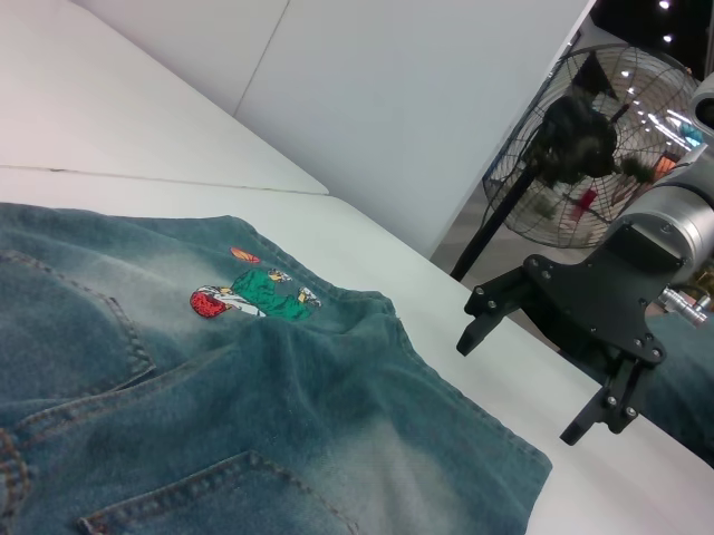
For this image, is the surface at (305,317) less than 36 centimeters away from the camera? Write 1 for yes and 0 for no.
0
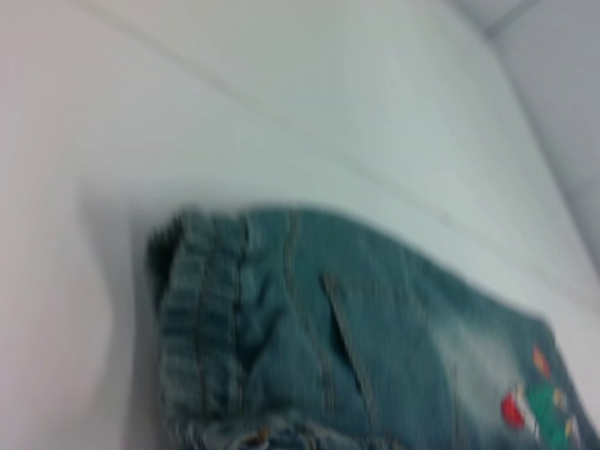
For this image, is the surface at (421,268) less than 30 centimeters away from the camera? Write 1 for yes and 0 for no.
0
